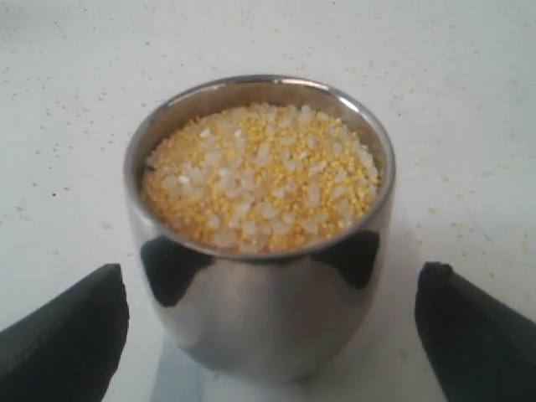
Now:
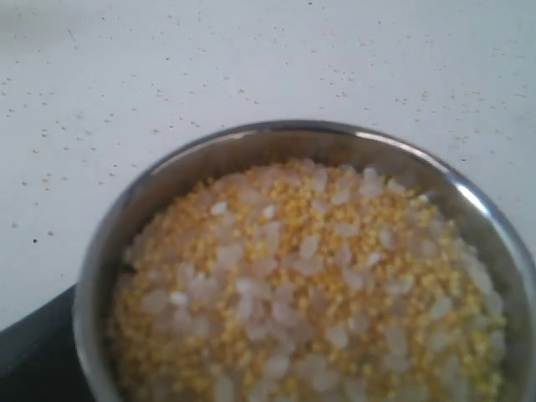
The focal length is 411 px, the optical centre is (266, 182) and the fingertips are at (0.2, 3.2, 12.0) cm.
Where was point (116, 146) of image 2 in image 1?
[111, 118]
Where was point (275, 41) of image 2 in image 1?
[242, 23]
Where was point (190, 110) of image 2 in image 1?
[171, 85]
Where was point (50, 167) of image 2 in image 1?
[57, 139]
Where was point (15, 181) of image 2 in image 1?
[28, 151]
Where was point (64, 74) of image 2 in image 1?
[57, 61]
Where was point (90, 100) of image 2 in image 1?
[83, 82]
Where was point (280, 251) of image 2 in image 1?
[245, 154]
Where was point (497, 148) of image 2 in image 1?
[426, 103]
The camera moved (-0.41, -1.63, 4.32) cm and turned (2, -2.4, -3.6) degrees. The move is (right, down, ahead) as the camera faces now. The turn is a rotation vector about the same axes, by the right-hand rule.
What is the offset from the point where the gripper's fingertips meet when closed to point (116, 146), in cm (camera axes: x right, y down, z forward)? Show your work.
Same point in image 1: (111, 118)
Lens distortion: small
With the camera's turn undone = (111, 118) rotated by (-2, 2.4, 3.6) degrees = (135, 125)
Shift in y = 125 − 146 = -21 px
Pixels from centre = 125 − 182 = -57 px
Depth = (focal length × move down − pixels from centre × move ahead) / shift = (411 × (-1.63) − (-57) × 4.32) / (-21) = (-669.93 − (-246.24)) / (-21) = -423.69 / (-21) = 20.2 cm
Right of the camera = (x − centre x) × depth / focal length = (116 − 266) × 20.2 / 411 = -7.4 cm
Down from the camera = (y − centre y) × depth / focal length = (146 − 182) × 20.2 / 411 = -1.8 cm
Offset = (right, down, depth) − fingertips = (-7.4, -1.8, 20.2) − (0.2, 3.2, 12.0) = (-7.6, -5.0, 8.2) cm
If I closed now, would that point be between the fingertips? no
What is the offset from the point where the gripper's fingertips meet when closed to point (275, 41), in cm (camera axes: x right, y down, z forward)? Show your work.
Same point in image 1: (242, 23)
Lens distortion: small
With the camera's turn undone = (242, 23) rotated by (-2, 2.4, 3.6) degrees = (269, 39)
Shift in x = 269 − 275 = -6 px, too small to triangulate
Estimated depth ≈ 29.5 cm
Right of the camera = (x − centre x) × depth / focal length = (275 − 266) × 29.5 / 411 = 0.6 cm
Down from the camera = (y − centre y) × depth / focal length = (41 − 182) × 29.5 / 411 = -10.1 cm
Offset = (right, down, depth) − fingertips = (0.6, -10.1, 29.5) − (0.2, 3.2, 12.0) = (0.4, -13.3, 17.5) cm
If I closed now, would that point be between the fingertips? no
